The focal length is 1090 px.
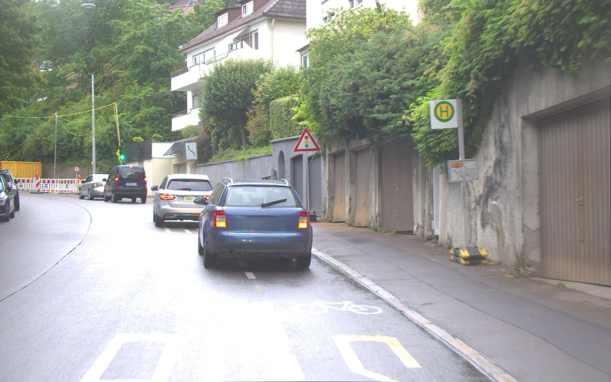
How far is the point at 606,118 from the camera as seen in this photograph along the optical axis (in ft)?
44.1

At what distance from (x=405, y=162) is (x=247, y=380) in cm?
1712

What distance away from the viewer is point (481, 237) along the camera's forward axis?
18.4 m

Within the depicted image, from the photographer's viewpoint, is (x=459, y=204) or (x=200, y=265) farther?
(x=459, y=204)

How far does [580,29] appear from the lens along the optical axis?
41.5 feet

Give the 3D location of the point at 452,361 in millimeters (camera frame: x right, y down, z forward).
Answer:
(1242, 1435, 9052)

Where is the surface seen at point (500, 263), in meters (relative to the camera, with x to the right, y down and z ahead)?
(3.10, 1.19, 17.19)

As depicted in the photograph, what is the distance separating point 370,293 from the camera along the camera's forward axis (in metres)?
14.3

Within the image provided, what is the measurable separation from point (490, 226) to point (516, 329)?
294 inches

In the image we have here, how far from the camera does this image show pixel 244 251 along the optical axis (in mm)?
16702

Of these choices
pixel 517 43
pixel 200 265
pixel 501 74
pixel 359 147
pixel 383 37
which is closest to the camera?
pixel 517 43

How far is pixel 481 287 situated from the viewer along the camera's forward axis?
14.6 meters

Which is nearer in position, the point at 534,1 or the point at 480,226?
the point at 534,1

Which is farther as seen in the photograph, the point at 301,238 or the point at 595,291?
the point at 301,238

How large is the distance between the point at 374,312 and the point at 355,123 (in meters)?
12.8

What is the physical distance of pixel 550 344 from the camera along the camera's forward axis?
31.6 ft

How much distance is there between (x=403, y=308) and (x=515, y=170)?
459 cm

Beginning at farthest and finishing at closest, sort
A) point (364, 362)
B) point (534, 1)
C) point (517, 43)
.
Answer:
1. point (517, 43)
2. point (534, 1)
3. point (364, 362)

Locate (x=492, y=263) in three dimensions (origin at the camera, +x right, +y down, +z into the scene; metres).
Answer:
(2.97, 1.18, 17.12)

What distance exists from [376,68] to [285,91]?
27075mm

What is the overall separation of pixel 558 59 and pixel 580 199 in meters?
1.89

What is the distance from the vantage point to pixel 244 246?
1656cm

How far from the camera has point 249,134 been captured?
2138 inches
